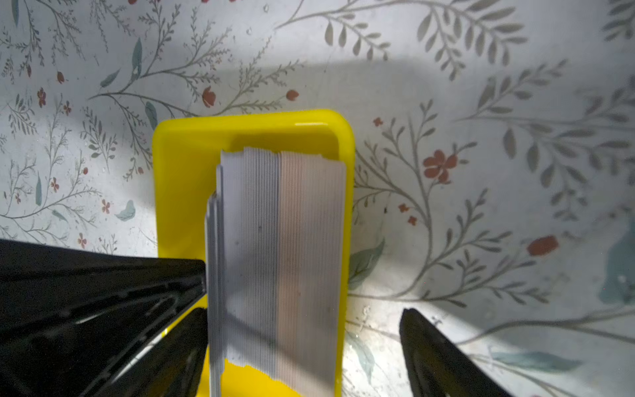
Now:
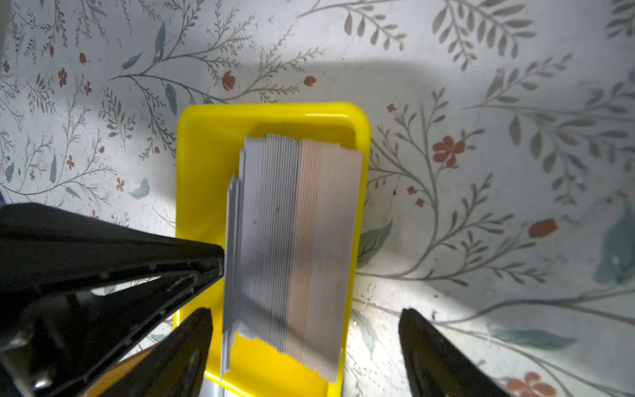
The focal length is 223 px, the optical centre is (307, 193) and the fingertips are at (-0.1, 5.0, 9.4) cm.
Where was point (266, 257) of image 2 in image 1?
[251, 280]
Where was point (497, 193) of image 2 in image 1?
[493, 210]
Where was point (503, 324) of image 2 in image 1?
[505, 346]
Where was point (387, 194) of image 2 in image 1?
[378, 212]
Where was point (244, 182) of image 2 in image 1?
[223, 200]
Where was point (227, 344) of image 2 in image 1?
[216, 374]
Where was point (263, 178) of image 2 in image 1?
[242, 195]
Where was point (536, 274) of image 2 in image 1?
[537, 294]
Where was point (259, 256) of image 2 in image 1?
[244, 278]
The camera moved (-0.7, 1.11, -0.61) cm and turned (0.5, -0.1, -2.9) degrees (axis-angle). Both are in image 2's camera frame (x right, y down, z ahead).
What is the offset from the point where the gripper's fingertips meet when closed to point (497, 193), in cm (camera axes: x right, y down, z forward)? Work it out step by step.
Match in image 1: (493, 210)
Lens distortion: small
With the camera's turn undone = (493, 210) rotated by (-0.5, 0.1, 2.9) degrees = (493, 221)
Shift in y = 221 - 193 = 28 px
Pixels from centre = 221 - 193 = 28 px
Depth = (focal length * move down - pixels from centre * move ahead) / shift = (223 * 1.11 - 28 * (-0.61)) / 28 = (247.53 - (-17.08)) / 28 = 264.61 / 28 = 9.5 cm
Right of the camera = (x - centre x) * depth / focal length = (497 - 307) * 9.5 / 223 = 8.1 cm
Down from the camera = (y - centre y) * depth / focal length = (193 - 193) * 9.5 / 223 = 0.0 cm
Offset = (right, down, depth) - fingertips = (8.1, 0.0, 9.5) - (-0.1, 5.0, 9.4) = (8.2, -5.0, 0.1) cm
Would the fingertips close on that exact spot? no
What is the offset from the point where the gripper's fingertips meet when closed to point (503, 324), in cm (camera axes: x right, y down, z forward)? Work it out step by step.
Match in image 1: (505, 346)
Lens distortion: small
With the camera's turn undone = (505, 346) rotated by (-0.5, 0.1, 2.9) degrees = (499, 359)
Shift in y = 359 - 324 = 35 px
Pixels from centre = 359 - 193 = 166 px
Depth = (focal length * move down - pixels from centre * move ahead) / shift = (223 * 1.11 - 166 * (-0.61)) / 35 = (247.53 - (-101.26)) / 35 = 348.79 / 35 = 10.0 cm
Right of the camera ≈ 8.9 cm
Down from the camera ≈ 5.5 cm
Offset = (right, down, depth) - fingertips = (8.9, 5.5, 10.0) - (-0.1, 5.0, 9.4) = (9.0, 0.5, 0.6) cm
Would the fingertips close on that exact spot? no
